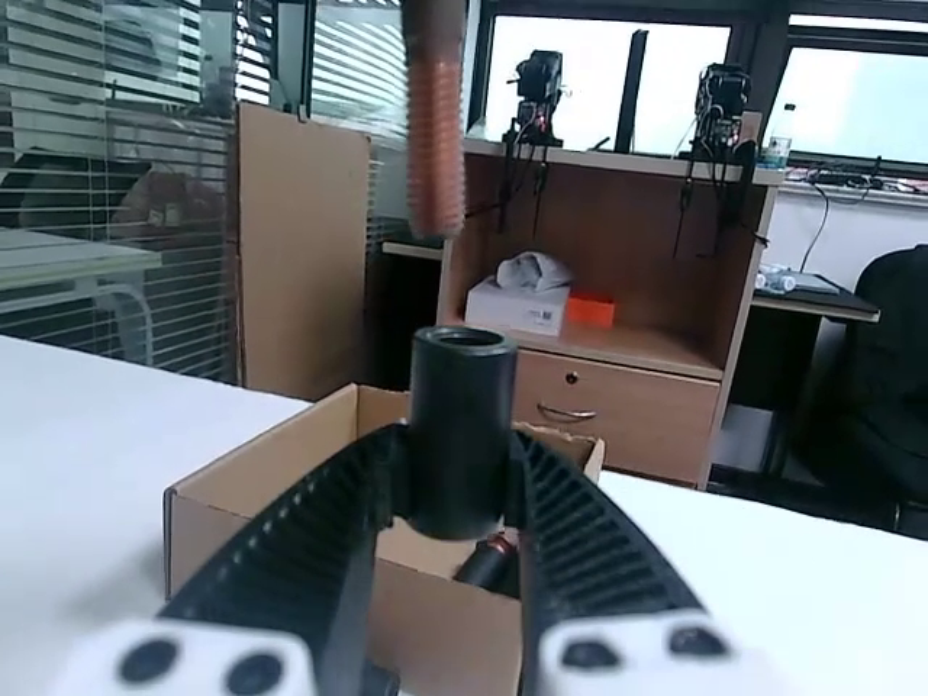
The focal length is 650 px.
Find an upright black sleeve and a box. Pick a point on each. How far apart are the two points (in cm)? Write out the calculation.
Upright black sleeve: at (463, 429), depth ≈ 11.8 cm
Box: at (239, 483), depth ≈ 29.8 cm
Gap in the image plane ≈ 11.5 cm
Depth gap = 29.8 - 11.8 = 18.0 cm
Straight-line distance = √(gap in the image plane² + depth gap²) = √(11.5² + 18.0²) = 21.4 cm
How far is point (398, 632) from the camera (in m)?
0.24
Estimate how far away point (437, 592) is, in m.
0.23
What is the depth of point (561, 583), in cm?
8.8
